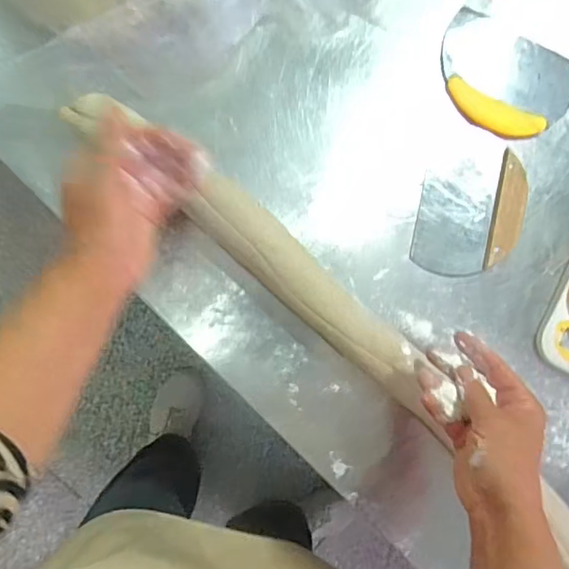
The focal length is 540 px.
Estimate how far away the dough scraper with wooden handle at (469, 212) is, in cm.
57.4
